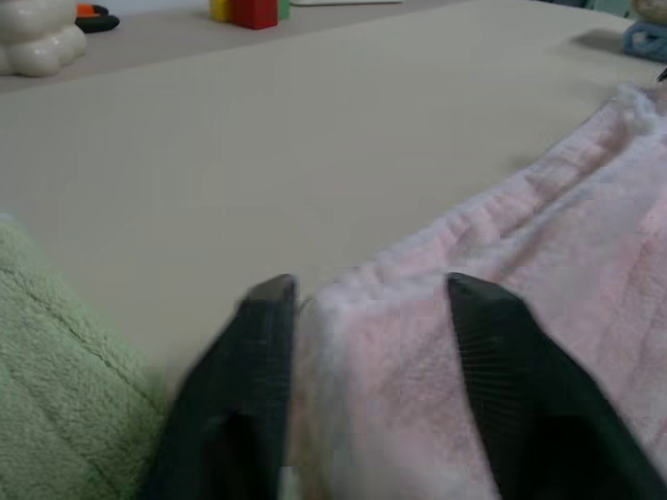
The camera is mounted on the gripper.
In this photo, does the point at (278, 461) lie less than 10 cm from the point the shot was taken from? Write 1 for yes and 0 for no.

1

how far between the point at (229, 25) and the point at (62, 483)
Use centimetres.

54

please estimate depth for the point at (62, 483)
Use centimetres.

9

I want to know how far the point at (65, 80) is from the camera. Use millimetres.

330

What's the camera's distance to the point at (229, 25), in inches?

20

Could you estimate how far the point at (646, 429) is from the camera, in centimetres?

12

